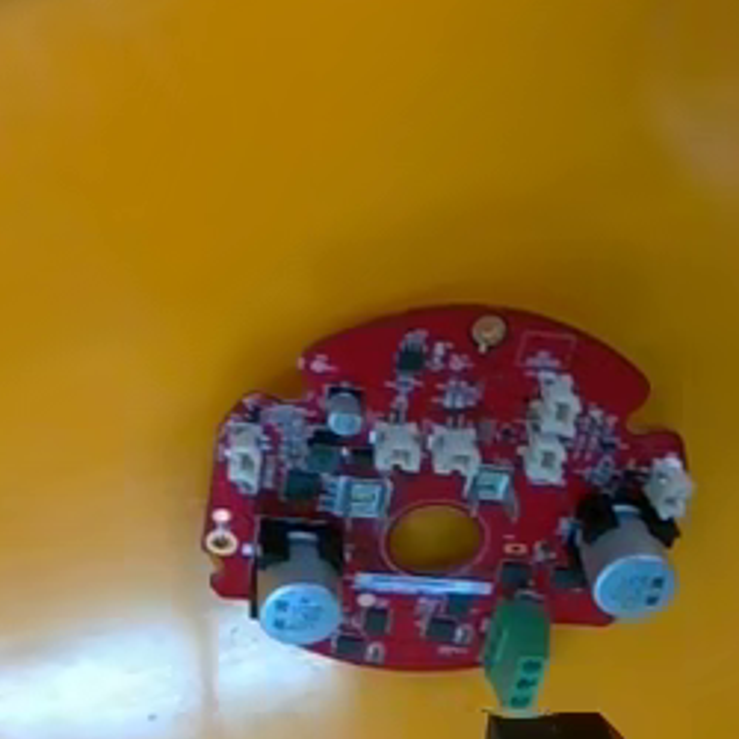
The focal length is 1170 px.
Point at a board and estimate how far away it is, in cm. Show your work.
Position in the image: (436, 495)
Edge pixels: (221, 432), (673, 549)
Apparent span = √((673 - 221)² + (549 - 432)²) = 467 px
True span ≈ 8.8 cm
Distance from the camera = focal length · true span / apparent span = 1170 · 8.8 / 467 = 22.0 cm
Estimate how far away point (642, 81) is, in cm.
21.2
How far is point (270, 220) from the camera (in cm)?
21.9
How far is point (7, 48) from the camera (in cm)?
20.6
